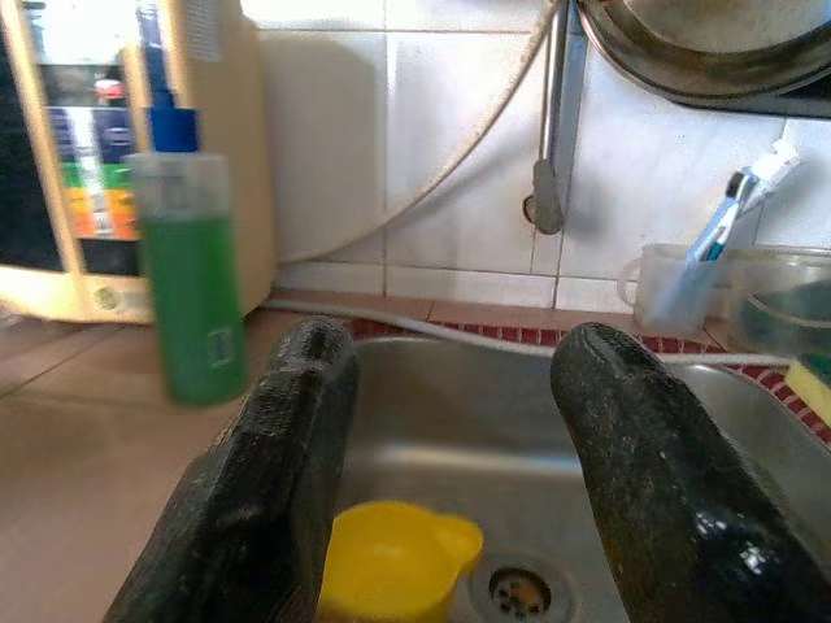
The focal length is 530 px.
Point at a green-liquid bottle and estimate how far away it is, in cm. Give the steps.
Location: (183, 204)
Endpoints: (175, 153), (215, 402)
Size in pixels = sqrt((215 - 175)^2 + (402 - 153)^2) = 252 px
Physical size: about 16.6 cm
Distance = focal length * physical size / size in pixels = 530 * 16.6 / 252 = 34.9 cm
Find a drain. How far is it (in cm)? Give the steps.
Location: (514, 587)
Endpoints: (470, 587), (569, 587)
Size in pixels = 569 - 470 = 99 px
Physical size: about 8.1 cm
Distance = focal length * physical size / size in pixels = 530 * 8.1 / 99 = 43.4 cm
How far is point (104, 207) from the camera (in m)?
0.40
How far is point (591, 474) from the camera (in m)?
0.09
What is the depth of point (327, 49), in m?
0.52
